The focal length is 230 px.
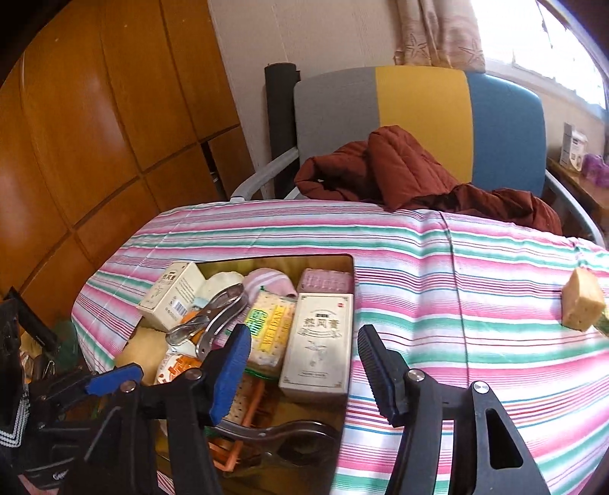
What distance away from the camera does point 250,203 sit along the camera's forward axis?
0.573 metres

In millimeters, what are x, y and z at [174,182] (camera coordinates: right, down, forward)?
(-597, -387, 916)

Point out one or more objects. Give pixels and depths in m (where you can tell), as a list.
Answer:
- sponge (582,305)
- cream box (318,343): 0.181 m
- striped cloth (457,267): 0.278 m

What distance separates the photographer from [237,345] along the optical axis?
3.96 inches

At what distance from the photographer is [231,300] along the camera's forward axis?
25.4cm

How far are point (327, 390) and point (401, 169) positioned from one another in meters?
0.403

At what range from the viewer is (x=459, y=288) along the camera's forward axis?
0.250m

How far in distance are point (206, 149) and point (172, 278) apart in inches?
41.44

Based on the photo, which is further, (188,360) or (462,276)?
(462,276)

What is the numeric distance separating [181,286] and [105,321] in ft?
0.903

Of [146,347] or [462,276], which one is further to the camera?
[462,276]

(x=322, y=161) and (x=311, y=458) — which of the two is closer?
(x=311, y=458)

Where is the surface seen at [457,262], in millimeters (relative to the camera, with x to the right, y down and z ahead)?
(221, -5, 284)

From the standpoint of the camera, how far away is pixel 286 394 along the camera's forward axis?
168 mm

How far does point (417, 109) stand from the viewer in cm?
64.6

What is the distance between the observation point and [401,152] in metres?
0.405

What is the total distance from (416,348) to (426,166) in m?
0.365

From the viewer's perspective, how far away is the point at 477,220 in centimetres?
34.8
